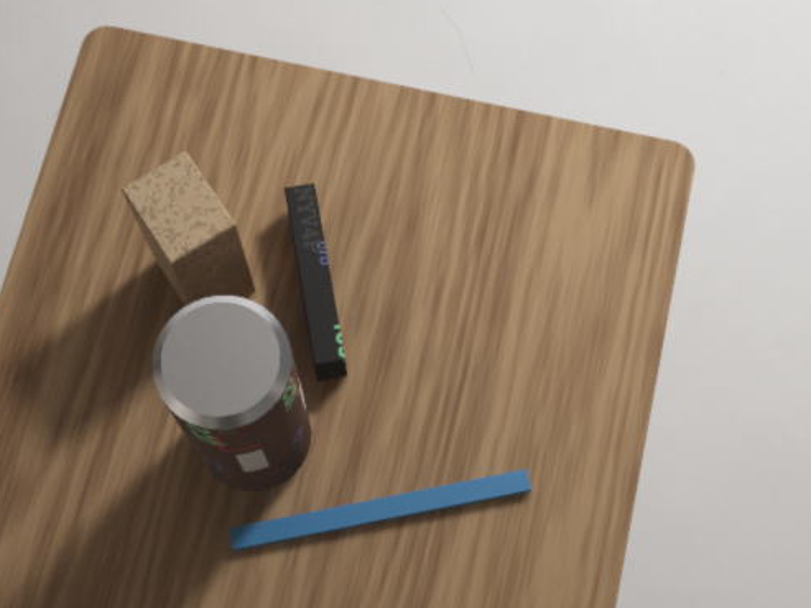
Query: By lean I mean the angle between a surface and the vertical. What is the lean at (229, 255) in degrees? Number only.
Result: 0
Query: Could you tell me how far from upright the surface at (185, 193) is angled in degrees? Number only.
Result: 90
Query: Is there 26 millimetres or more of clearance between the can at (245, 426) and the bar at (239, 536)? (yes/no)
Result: no
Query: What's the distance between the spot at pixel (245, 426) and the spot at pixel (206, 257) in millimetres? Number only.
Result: 107
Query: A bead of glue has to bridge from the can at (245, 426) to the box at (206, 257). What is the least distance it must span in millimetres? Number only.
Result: 36
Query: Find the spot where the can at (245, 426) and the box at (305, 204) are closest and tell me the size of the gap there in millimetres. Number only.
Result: 13
